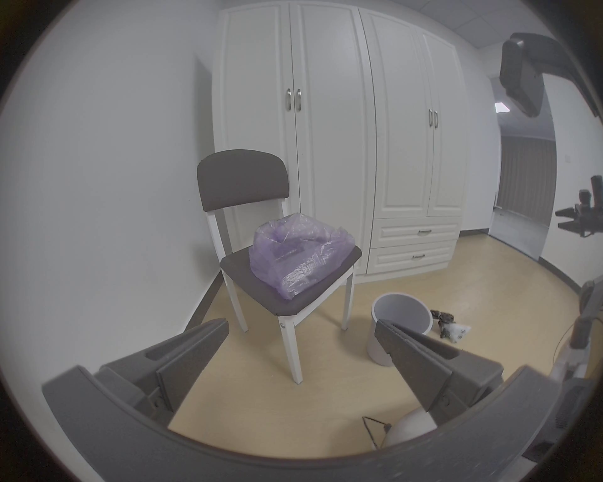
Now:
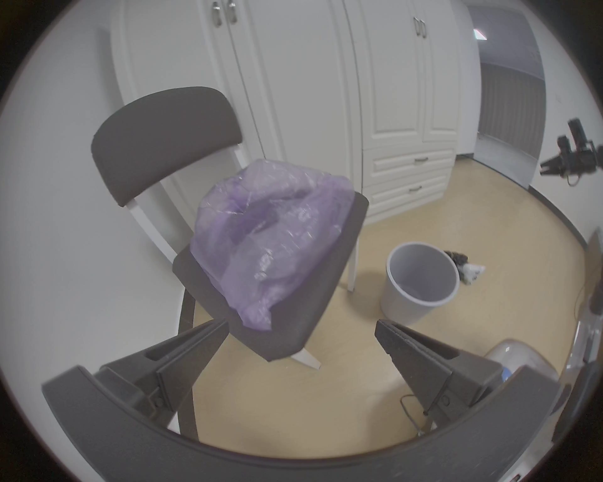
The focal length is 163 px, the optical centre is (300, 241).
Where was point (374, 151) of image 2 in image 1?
[382, 221]
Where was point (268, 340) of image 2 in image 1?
[280, 302]
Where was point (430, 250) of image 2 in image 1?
[412, 302]
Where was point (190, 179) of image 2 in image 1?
[244, 212]
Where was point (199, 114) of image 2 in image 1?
[266, 173]
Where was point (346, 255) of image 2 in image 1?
[336, 277]
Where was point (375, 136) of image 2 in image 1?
[384, 209]
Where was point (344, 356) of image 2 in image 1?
[324, 379]
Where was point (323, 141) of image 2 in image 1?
[344, 208]
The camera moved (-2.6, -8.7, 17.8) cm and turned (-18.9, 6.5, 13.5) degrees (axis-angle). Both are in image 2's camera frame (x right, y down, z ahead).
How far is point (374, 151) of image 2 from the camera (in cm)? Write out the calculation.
In image 1: (382, 221)
Lens distortion: too large to triangulate
Depth by eye ≈ 62.0 cm
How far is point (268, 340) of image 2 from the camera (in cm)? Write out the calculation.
In image 1: (280, 302)
Lens distortion: too large to triangulate
Depth by eye ≈ 17.1 cm
